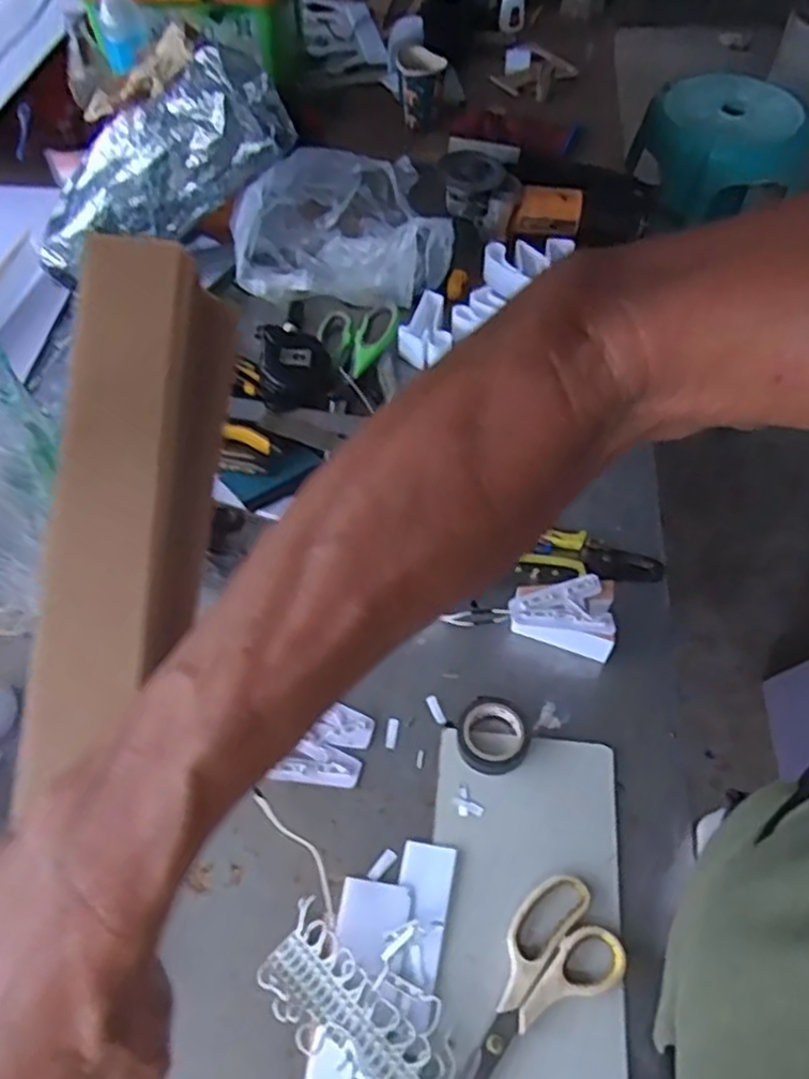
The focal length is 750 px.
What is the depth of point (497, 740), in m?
0.609
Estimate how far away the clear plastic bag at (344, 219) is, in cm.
90.7
